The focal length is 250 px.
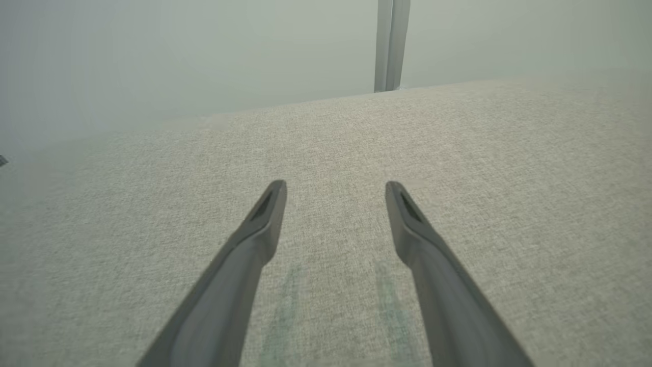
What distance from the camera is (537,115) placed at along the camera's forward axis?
24.9cm

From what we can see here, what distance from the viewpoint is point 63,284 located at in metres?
0.14

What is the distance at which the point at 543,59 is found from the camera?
66.0 cm

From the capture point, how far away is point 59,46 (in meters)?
0.47

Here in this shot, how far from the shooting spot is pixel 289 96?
61.5 centimetres

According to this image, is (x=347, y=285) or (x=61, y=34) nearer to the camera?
(x=347, y=285)

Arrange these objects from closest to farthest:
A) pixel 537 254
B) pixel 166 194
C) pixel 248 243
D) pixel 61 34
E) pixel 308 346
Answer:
pixel 248 243 < pixel 308 346 < pixel 537 254 < pixel 166 194 < pixel 61 34

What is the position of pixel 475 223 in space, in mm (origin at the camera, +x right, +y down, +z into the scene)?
(93, 31, 153)

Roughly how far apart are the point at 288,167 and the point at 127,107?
579 mm

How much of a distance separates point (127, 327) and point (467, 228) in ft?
0.64

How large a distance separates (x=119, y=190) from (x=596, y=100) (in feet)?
1.65

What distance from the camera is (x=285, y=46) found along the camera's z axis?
0.54m

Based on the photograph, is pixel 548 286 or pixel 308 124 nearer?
pixel 548 286

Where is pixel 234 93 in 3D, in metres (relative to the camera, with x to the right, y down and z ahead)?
(-0.216, -0.191, 0.588)

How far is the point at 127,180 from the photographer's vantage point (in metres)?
0.21

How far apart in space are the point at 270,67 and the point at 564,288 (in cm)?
59.3

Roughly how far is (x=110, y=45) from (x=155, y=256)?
56.3cm

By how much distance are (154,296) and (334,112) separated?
0.23 meters

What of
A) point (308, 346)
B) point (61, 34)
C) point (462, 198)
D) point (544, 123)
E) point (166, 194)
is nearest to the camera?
point (308, 346)

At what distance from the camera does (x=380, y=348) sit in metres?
0.11

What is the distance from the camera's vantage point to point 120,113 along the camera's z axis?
1.872 ft

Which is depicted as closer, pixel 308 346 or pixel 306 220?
pixel 308 346

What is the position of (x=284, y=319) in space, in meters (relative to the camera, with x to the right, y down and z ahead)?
(-0.020, 0.071, 0.120)
